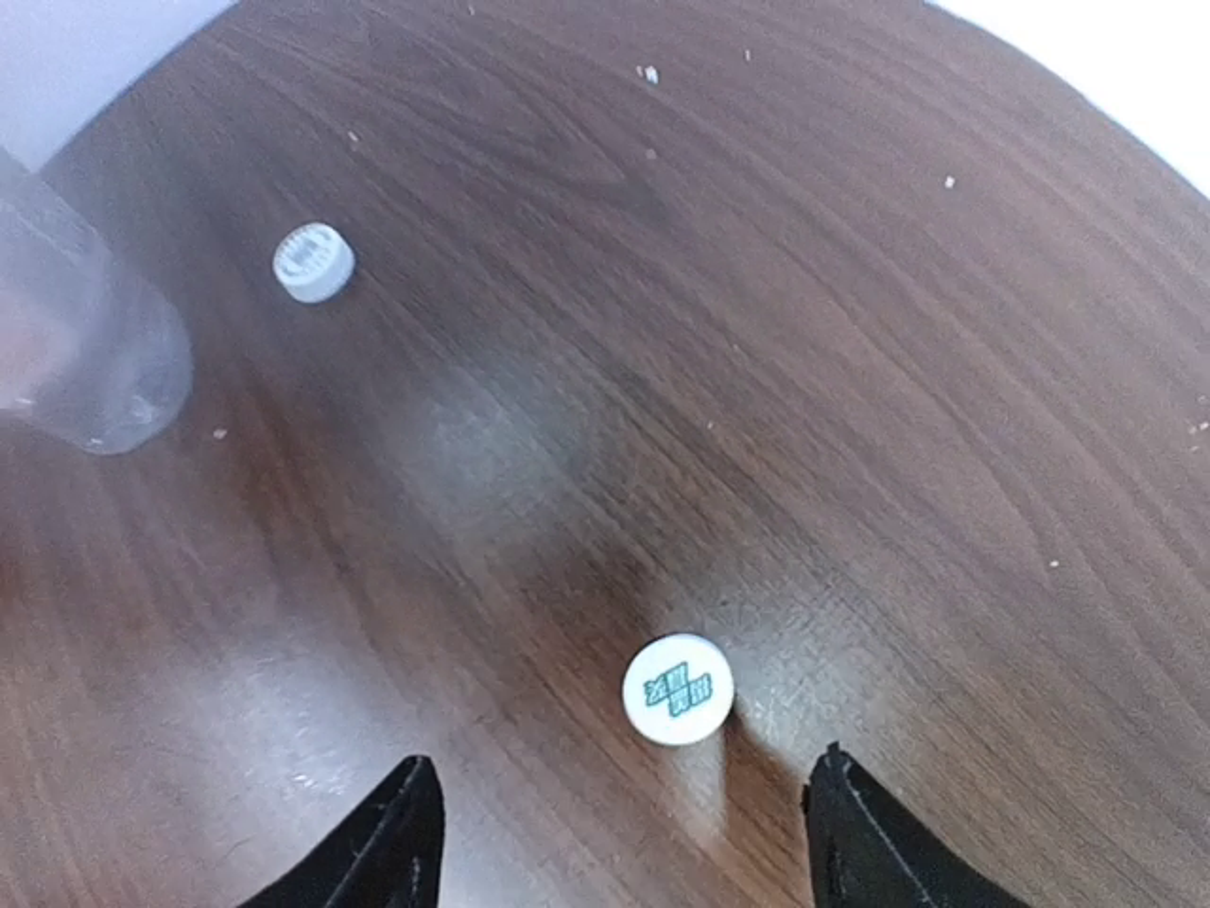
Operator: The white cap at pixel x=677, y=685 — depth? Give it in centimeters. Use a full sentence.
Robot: The white cap at pixel x=677, y=685 appears at a camera distance of 16 cm.
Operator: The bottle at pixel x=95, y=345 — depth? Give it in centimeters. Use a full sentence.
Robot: The bottle at pixel x=95, y=345 appears at a camera distance of 17 cm.
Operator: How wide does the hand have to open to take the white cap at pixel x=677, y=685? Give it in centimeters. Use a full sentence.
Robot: For the white cap at pixel x=677, y=685, the width is 3 cm.
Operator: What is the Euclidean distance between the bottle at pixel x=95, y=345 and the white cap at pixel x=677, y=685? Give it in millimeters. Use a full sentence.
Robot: distance from the bottle at pixel x=95, y=345 to the white cap at pixel x=677, y=685 is roughly 216 mm
